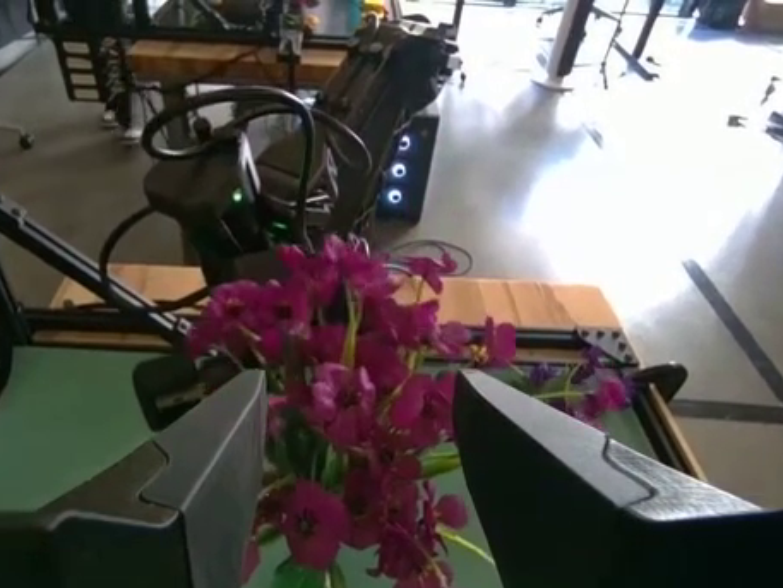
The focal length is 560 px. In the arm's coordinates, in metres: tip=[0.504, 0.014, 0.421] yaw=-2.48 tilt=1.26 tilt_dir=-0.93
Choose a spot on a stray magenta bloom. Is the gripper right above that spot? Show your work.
Stray magenta bloom: at (314, 525)
Spot straight below the gripper: below the picture
Error right in the picture ≈ -0.008 m
Error up in the picture ≈ 0.038 m
Picture right, in the arm's axes = (cos(yaw), sin(yaw)) = (cos(-2.48), sin(-2.48)) = (-0.789, -0.614)
Picture up, in the arm's axes = (-sin(yaw), cos(yaw)) = (0.614, -0.789)
Move = error right × picture right + error up × picture up = -0.008 × (-0.789, -0.614) + 0.038 × (0.614, -0.789) = (0.030, -0.025) m
New position = tip + move = (0.504, 0.014) + (0.030, -0.025) = (0.534, -0.011) m
Distance to move = √(0.030² + (-0.025)²) = 0.039 m
Lined up (within 0.02 m)? 0.039 ≥ 0.02, so no
